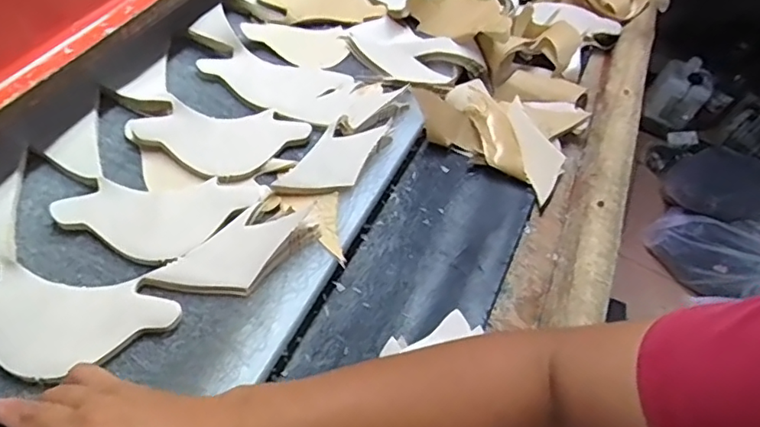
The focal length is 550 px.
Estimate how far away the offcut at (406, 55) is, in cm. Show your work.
Opposite edges: (346, 30), (480, 73)
True size: about 17.3 cm
Size in pixels = sqrt((480 - 346)^2 + (73 - 30)^2) = 141 px
Depth = focal length * true size / size in pixels = 550 * 17.3 / 141 = 67.5 cm
